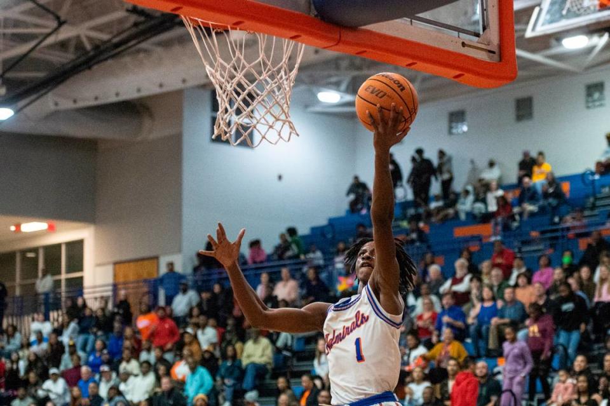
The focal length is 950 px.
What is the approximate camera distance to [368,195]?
70.5ft

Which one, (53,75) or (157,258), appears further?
(157,258)

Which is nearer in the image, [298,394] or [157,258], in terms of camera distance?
[298,394]

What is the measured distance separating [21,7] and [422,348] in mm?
9047

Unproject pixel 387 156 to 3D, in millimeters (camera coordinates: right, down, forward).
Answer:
(356, -199, 4094)

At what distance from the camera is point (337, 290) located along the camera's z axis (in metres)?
16.4

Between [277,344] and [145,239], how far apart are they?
7088 millimetres

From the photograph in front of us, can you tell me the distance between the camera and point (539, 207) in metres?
17.3

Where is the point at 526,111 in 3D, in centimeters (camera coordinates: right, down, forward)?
(498, -206, 2144)

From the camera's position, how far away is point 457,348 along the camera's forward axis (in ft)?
39.3

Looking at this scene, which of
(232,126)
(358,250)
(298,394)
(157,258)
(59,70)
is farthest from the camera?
(157,258)

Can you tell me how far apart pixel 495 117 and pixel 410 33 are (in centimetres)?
1663

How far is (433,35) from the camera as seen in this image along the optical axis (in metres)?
5.76

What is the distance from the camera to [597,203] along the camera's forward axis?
1756cm

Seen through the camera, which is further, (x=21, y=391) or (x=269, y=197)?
(x=269, y=197)

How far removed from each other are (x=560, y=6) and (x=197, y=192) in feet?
37.8

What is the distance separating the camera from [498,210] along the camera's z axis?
17.4 m

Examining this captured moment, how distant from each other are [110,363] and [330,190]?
8505 millimetres

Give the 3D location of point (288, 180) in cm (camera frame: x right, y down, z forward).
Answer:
(-40, -52, 2245)

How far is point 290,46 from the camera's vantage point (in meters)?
6.27

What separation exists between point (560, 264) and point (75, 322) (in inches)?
361

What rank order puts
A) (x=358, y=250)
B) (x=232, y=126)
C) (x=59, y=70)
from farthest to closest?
1. (x=59, y=70)
2. (x=232, y=126)
3. (x=358, y=250)

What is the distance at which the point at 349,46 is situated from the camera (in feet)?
17.9
